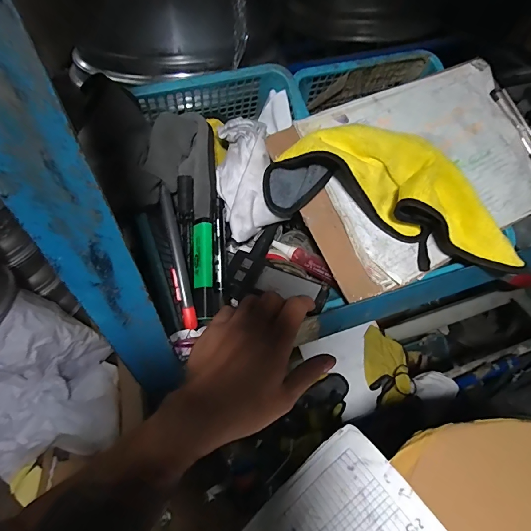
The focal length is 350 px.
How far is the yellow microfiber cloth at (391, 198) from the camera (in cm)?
38.7
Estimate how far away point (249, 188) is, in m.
0.380
